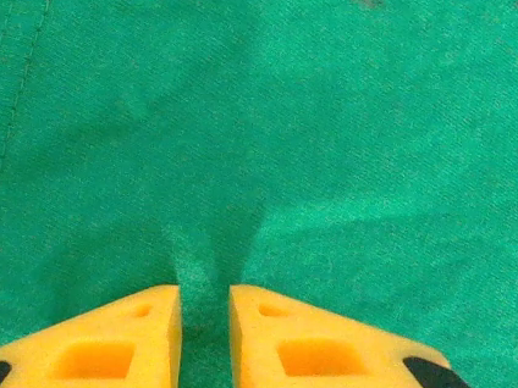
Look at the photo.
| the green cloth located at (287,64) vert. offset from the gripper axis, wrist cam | up 4.2 centimeters |
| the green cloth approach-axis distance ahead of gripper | 2.4 centimeters |
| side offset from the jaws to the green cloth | right 1.7 centimeters |
